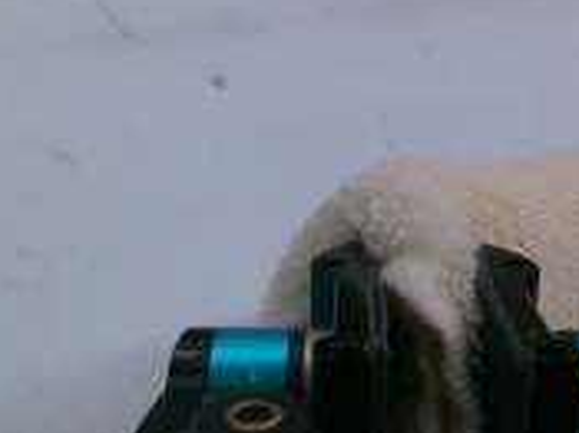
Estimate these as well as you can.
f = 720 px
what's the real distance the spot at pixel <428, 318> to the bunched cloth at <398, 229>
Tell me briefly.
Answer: About 2 cm.
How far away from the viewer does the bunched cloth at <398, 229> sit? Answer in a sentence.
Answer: It's roughly 11 cm from the lens.
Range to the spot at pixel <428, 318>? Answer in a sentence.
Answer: The depth is 9 cm.
